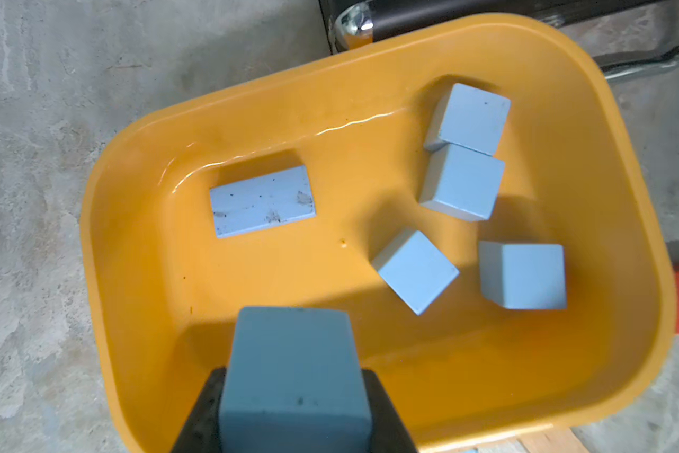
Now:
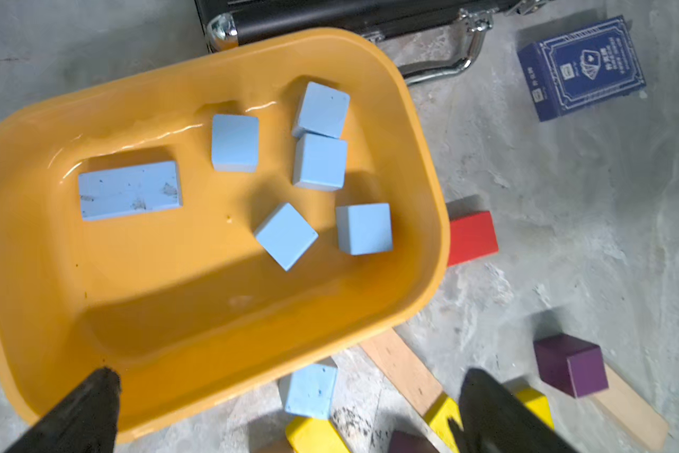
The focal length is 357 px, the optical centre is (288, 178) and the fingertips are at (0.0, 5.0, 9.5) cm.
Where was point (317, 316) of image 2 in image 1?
[451, 378]
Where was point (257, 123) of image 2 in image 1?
[385, 133]
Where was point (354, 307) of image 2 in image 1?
[510, 380]
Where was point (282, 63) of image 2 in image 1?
[422, 61]
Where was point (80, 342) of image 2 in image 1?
[183, 359]
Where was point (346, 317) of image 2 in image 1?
[500, 394]
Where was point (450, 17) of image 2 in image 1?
out of view
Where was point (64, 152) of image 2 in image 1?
[178, 161]
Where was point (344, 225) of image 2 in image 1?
[494, 268]
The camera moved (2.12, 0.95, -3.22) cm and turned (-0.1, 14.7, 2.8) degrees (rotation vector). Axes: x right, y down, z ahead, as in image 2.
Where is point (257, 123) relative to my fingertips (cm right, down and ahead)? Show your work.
Match in image 1: (385, 133)
Lens distortion: small
With the camera's turn undone = (385, 133) rotated by (0.1, -14.7, -2.8) degrees = (289, 132)
Shift in x = 289 - 257 = 32 px
Pixels from centre = 289 - 288 = 1 px
Depth = (focal length * move right - pixels from centre * move ahead) / shift = (357 * 2.12 - 1 * (-3.22)) / 32 = (756.84 - (-3.22)) / 32 = 760.06 / 32 = 23.8 cm
Right of the camera ~ -2.0 cm
Down from the camera ~ -3.4 cm
From the fingertips = (right, down, depth) - fingertips = (-2.0, -3.4, 23.8) - (0.0, 5.0, 9.5) = (-2.0, -8.4, 14.3) cm
Is that point where the fingertips would close? no
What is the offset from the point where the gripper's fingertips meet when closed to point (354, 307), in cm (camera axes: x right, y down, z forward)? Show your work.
Match in image 1: (510, 380)
Lens distortion: small
With the camera's turn undone = (510, 380) rotated by (0.1, -14.7, -2.8) degrees = (406, 349)
Shift in x = 406 - 354 = 52 px
Pixels from centre = 406 - 288 = 118 px
Depth = (focal length * move right - pixels from centre * move ahead) / shift = (357 * 2.12 - 118 * (-3.22)) / 52 = (756.84 - (-379.96)) / 52 = 1136.8 / 52 = 21.9 cm
Right of the camera ~ 4.1 cm
Down from the camera ~ 7.4 cm
From the fingertips = (right, down, depth) - fingertips = (4.1, 7.4, 21.9) - (0.0, 5.0, 9.5) = (4.1, 2.4, 12.4) cm
Is that point where the fingertips would close? no
